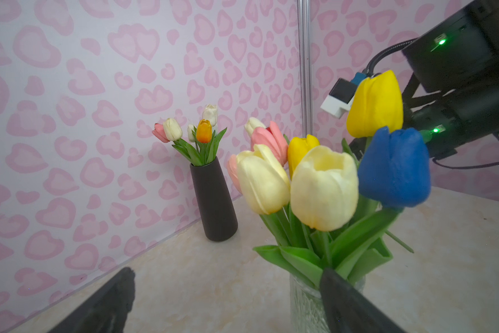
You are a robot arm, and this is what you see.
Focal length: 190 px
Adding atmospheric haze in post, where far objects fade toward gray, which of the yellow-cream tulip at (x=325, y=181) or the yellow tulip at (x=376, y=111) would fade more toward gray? the yellow tulip
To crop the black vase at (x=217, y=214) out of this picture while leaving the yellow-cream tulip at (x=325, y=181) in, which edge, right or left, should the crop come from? left
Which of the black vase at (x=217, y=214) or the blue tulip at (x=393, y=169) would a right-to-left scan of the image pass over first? the blue tulip
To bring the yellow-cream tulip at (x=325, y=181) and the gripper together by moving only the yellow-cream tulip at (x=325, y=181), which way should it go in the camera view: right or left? left
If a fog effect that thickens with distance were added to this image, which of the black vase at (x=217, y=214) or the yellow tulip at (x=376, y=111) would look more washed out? the black vase
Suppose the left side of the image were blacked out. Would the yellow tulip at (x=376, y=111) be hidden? no
